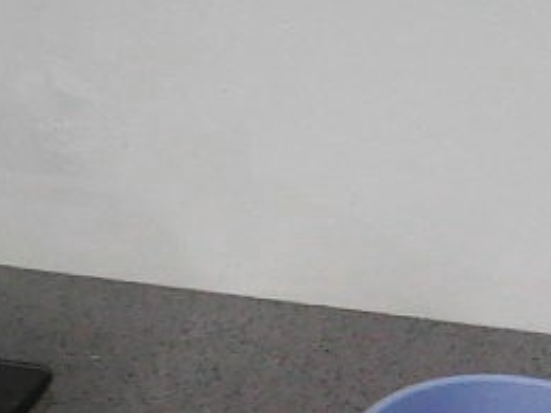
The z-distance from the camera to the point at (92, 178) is 0.55 metres.
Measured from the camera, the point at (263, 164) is 0.52 metres away.
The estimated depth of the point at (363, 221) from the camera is 0.52 metres.
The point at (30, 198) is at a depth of 0.56 metres.
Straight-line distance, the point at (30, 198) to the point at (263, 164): 0.13 metres.
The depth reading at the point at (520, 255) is 0.50 metres.
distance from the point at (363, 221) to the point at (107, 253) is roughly 0.14 metres
